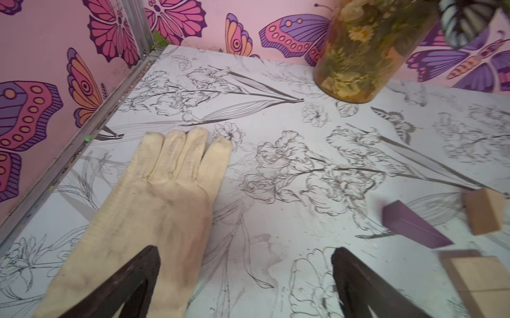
**Question:** Point to a beige glove.
**Answer:** [154, 207]

